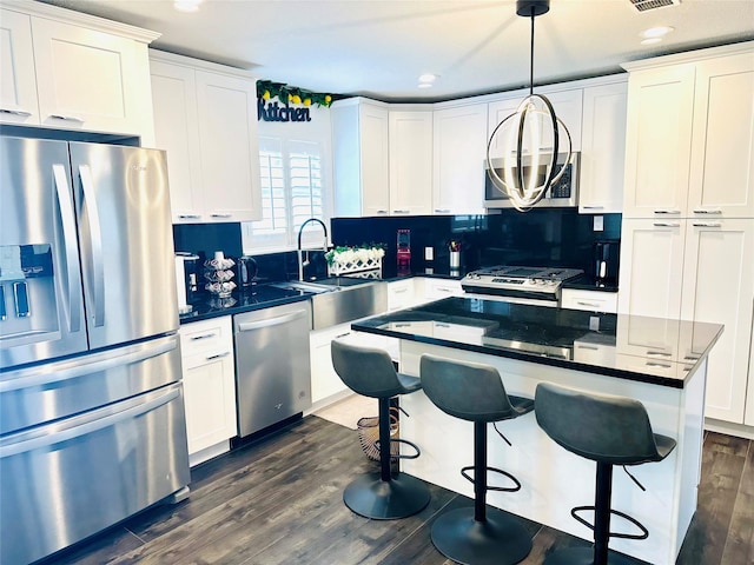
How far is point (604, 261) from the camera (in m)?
4.066
